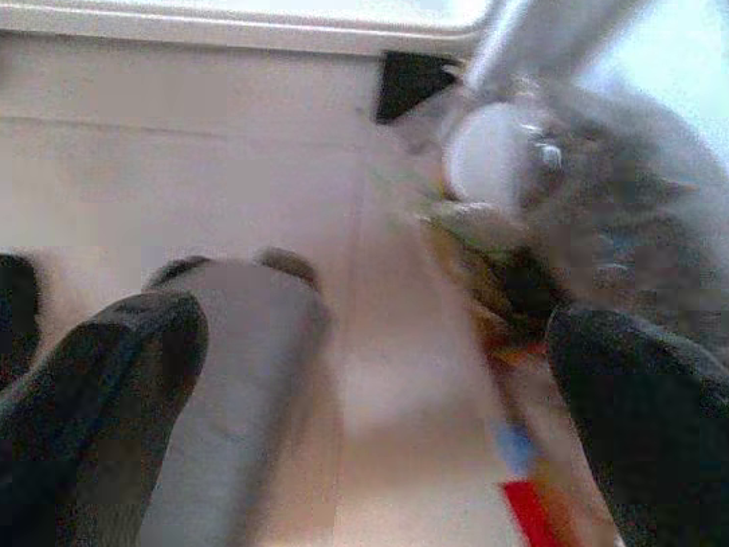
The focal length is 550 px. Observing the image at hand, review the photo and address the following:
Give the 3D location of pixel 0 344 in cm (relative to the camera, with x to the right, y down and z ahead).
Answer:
(-36.3, 7.1, 53.8)

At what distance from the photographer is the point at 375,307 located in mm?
566

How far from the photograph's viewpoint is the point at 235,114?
55.6 centimetres

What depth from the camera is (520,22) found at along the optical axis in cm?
29.4

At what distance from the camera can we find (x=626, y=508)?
79 mm

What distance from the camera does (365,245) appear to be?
0.558 metres

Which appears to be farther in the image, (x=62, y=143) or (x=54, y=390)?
(x=62, y=143)

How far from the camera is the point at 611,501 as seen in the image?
83 mm

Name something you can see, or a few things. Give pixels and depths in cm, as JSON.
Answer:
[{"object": "floor", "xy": [196, 161], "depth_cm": 56.1}]

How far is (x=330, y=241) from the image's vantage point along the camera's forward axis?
56.2 cm

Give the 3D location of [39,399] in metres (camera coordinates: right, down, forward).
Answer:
(-0.038, 0.015, 0.063)

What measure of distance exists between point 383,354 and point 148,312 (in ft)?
1.643

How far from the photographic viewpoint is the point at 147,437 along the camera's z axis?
0.080 meters

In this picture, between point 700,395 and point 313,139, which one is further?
point 313,139

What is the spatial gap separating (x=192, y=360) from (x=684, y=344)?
0.261ft

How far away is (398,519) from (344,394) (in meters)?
0.144
